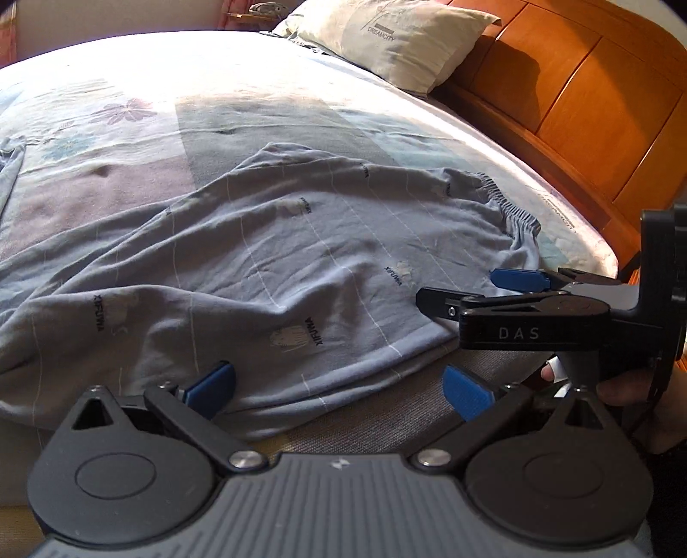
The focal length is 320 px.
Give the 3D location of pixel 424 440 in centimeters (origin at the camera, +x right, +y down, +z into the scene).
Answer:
(4.7, 8.6, 16.3)

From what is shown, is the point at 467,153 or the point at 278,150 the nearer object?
the point at 278,150

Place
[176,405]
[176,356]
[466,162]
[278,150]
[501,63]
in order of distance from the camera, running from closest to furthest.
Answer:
[176,405]
[176,356]
[278,150]
[466,162]
[501,63]

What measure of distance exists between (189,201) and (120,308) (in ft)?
0.338

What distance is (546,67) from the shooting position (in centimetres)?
54.0

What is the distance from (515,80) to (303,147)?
735mm

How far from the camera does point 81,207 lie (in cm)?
18.3

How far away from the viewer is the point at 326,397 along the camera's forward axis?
15.5 cm

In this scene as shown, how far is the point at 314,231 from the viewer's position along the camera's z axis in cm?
23.2

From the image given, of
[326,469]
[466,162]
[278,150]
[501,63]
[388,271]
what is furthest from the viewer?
[501,63]

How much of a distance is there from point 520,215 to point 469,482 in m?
0.346

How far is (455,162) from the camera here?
0.447m

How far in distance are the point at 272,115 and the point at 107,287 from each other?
328mm

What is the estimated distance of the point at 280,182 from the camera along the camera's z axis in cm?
25.4

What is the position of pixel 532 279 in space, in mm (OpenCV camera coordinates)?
(166, -9, 240)

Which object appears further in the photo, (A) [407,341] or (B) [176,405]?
(A) [407,341]

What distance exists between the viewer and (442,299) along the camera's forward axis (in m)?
0.194

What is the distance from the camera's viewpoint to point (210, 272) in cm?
18.0

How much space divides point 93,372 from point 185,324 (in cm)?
5.6

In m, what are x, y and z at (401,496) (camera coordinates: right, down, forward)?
(0.011, 0.037, 0.047)

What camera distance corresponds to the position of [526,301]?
15.3 cm

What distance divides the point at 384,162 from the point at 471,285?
0.627 feet

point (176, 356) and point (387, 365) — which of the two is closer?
point (176, 356)
